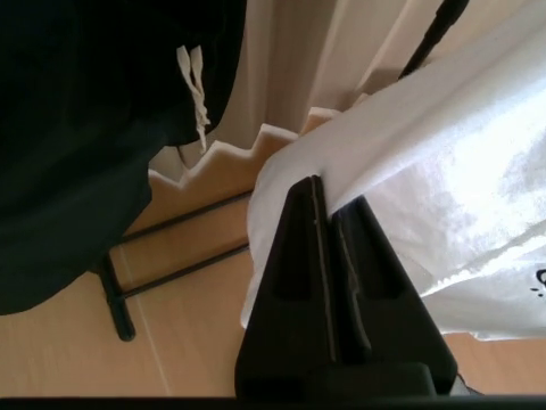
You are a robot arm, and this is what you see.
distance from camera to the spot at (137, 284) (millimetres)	1141
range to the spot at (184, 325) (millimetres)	1110
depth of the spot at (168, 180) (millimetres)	1218
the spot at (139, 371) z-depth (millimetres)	1059
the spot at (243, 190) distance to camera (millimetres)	1233
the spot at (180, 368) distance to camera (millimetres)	1065
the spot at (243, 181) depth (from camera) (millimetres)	1247
